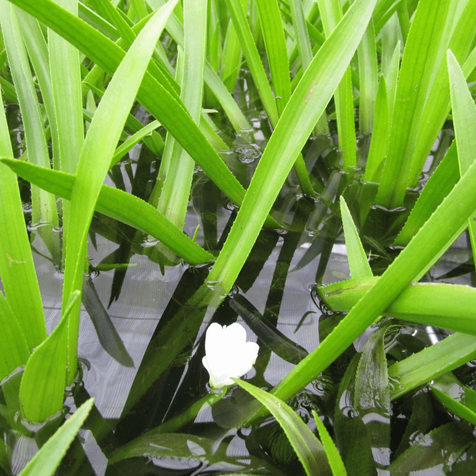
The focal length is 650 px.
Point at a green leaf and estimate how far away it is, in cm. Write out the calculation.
Location: (47, 373)
Edges: (31, 420), (75, 291)
Size in the image = sqrt((75 - 31)^2 + (420 - 291)^2) = 136 px
Real size: about 8.5 cm
Depth = focal length * real size / size in the image = 650 * 8.5 / 136 = 40.6 cm
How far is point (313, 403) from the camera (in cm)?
46.2
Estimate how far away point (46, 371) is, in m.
0.399
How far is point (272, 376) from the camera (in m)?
0.480
